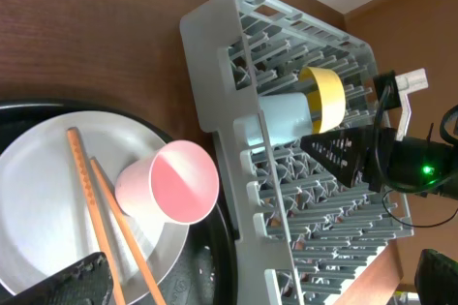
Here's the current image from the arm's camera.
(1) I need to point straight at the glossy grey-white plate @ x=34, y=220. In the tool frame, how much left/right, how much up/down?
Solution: To center the glossy grey-white plate @ x=34, y=220 on the tool axis, the gripper moves 19.5 cm to the left and 9.2 cm down.
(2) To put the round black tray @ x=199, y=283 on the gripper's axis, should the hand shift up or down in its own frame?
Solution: In gripper coordinates, pointing straight at the round black tray @ x=199, y=283 requires the gripper to move down.
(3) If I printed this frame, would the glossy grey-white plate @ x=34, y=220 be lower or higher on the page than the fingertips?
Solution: In the frame, the glossy grey-white plate @ x=34, y=220 appears higher than the fingertips.
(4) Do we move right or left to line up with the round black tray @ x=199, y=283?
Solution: Relative to my fingers, the round black tray @ x=199, y=283 is on my left.
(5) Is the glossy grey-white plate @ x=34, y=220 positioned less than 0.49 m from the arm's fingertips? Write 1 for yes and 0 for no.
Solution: 1
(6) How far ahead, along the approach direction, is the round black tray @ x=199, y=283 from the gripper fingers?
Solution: The forward distance from the fingertips along the gripper's pointing direction to the round black tray @ x=199, y=283 is 20.3 cm.
